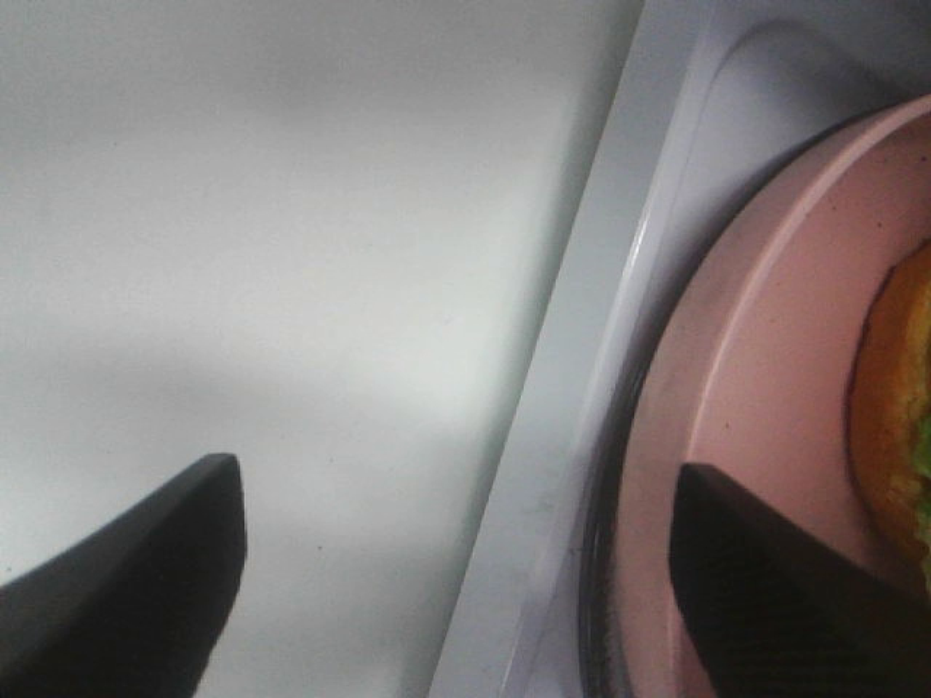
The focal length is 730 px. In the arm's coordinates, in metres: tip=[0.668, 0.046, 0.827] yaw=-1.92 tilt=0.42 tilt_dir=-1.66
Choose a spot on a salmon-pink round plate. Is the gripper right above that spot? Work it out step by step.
Salmon-pink round plate: pixel (745, 388)
Spot straight below the gripper: (331, 360)
Error right in the picture ≈ 0.095 m
Error up in the picture ≈ -0.003 m
Picture right, in the arm's axes = (cos(yaw), sin(yaw)) = (cos(-1.92), sin(-1.92)) = (-0.342, -0.940)
Picture up, in the arm's axes = (-sin(yaw), cos(yaw)) = (0.940, -0.342)
Move = error right × picture right + error up × picture up = 0.095 × (-0.342, -0.940) + (-0.003) × (0.940, -0.342) = (-0.035, -0.088) m
Target = tip + move = (0.668, 0.046) + (-0.035, -0.088) = (0.633, -0.042) m
Length of the move = √((-0.035)² + (-0.088)²) = 0.095 m
Lined up (within 0.02 m)? 0.095 ≥ 0.02, so no
